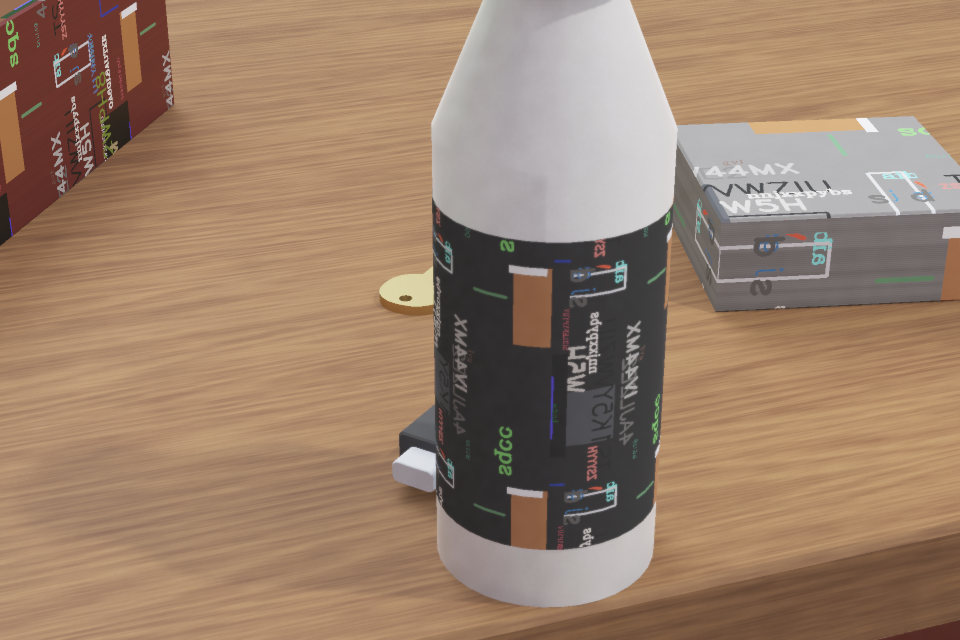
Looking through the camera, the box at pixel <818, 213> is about forty-eight centimetres away.
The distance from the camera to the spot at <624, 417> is thirty-five centimetres.
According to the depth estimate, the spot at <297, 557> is thirty-eight centimetres from the camera.
